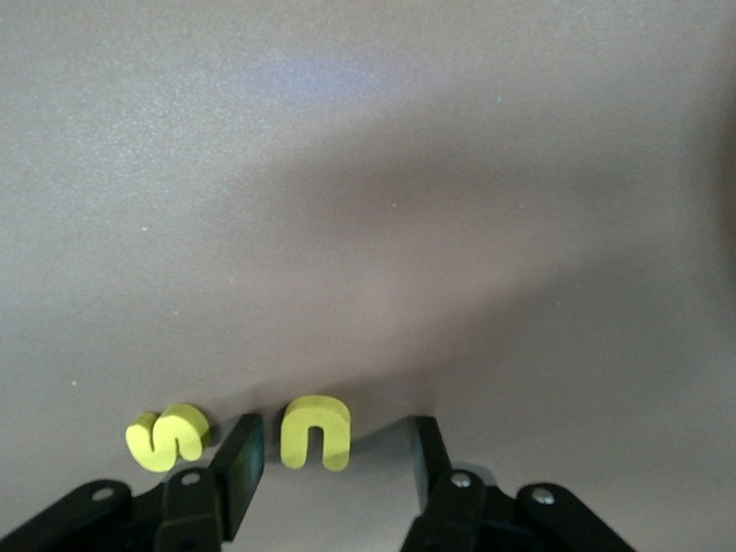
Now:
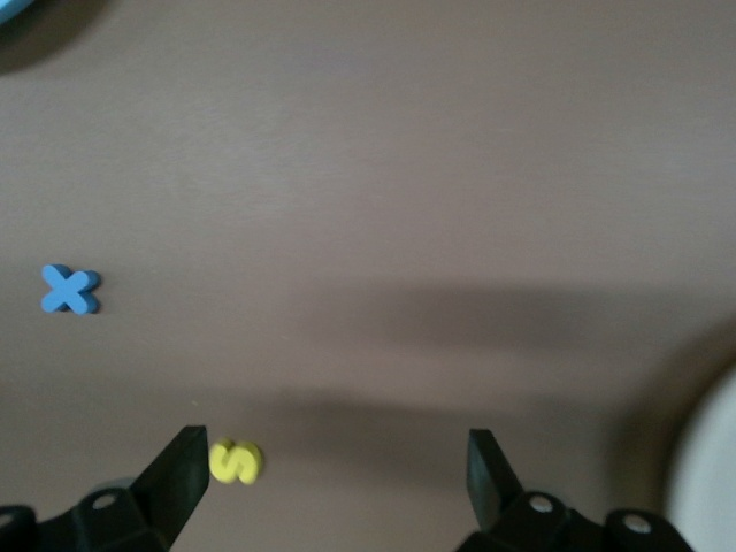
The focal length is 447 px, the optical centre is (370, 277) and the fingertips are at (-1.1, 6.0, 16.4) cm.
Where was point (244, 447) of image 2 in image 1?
[174, 414]
